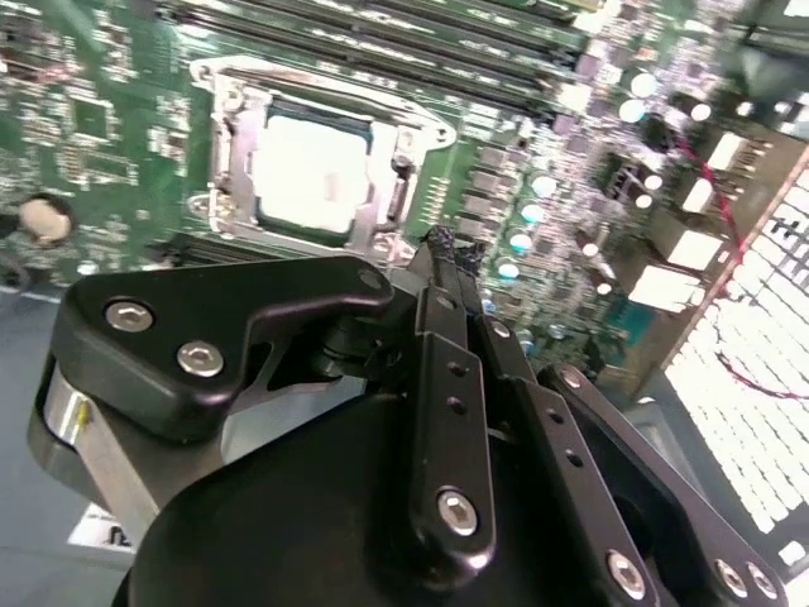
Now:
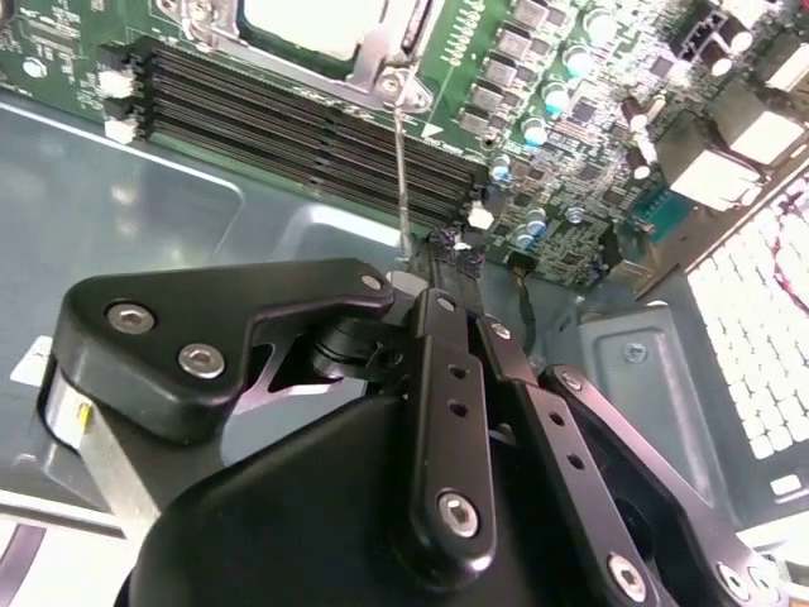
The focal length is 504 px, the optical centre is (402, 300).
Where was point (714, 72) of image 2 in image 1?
[639, 205]
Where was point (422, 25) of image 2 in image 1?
[402, 199]
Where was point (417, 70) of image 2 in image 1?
[403, 232]
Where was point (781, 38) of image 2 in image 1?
[684, 175]
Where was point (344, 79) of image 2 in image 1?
[343, 246]
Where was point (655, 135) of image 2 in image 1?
[608, 257]
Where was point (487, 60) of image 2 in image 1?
[457, 218]
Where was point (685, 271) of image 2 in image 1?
[661, 367]
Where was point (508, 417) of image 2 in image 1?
on the gripper
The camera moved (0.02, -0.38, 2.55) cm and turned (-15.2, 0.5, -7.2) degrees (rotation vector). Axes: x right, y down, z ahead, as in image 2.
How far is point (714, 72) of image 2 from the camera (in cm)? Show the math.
In image 1: (639, 205)
Lens distortion: small
With the camera's turn undone = (639, 205) rotated by (15.2, -0.5, 7.2) degrees = (673, 91)
Disparity in x = 673 - 714 = -41 px
Pixels from centre = 673 - 402 = 271 px
Depth = (focal length · move right - pixels from centre · move ahead) / disparity = (504 · 0.02 - 271 · 2.55) / (-41) = (10.08 - 691.05) / (-41) = -680.97 / (-41) = 16.6 cm
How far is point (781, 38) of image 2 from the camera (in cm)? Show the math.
In image 1: (684, 175)
Lens distortion: small
With the camera's turn undone = (684, 175) rotated by (15.2, -0.5, 7.2) degrees = (729, 63)
Disparity in x = 729 - 781 = -52 px
Pixels from centre = 729 - 402 = 327 px
Depth = (focal length · move right - pixels from centre · move ahead) / disparity = (504 · 0.02 - 327 · 2.55) / (-52) = (10.08 - 833.85) / (-52) = -823.77 / (-52) = 15.8 cm
